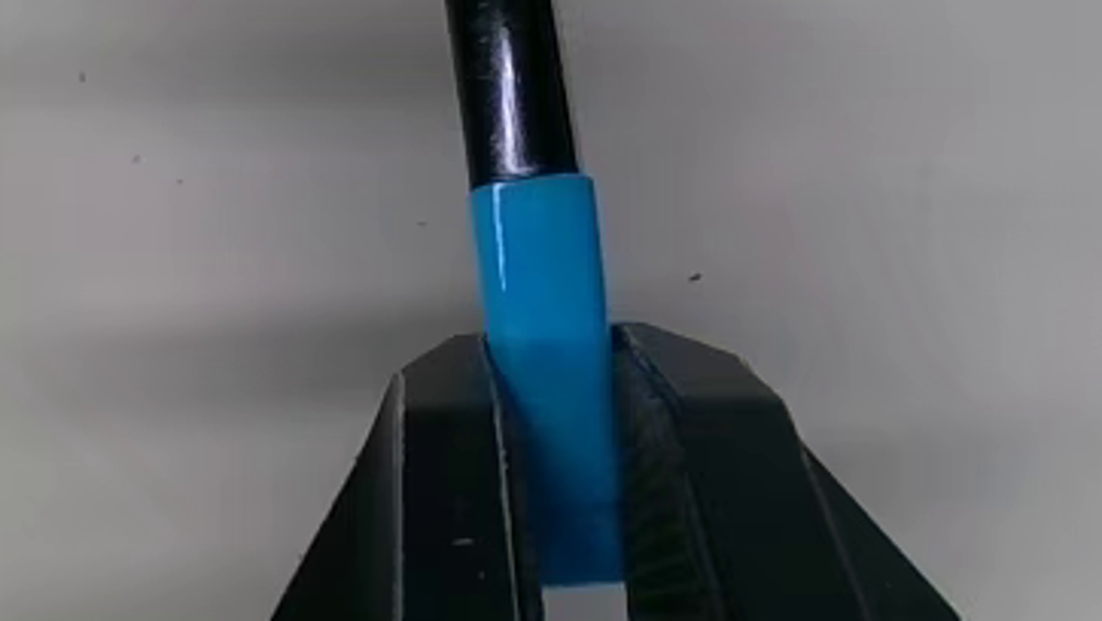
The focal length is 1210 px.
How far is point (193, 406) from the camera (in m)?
0.165
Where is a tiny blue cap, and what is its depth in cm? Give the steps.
Location: (534, 287)
Edges: (529, 176), (576, 585)
Span in the image = √((576 - 529)² + (585 - 176)²) = 412 px
Actual span ≈ 3.2 cm
Depth = focal length × actual span / span in the image = 1210 × 3.2 / 412 = 9.4 cm
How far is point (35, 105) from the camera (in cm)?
17.1
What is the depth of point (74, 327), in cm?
16.4
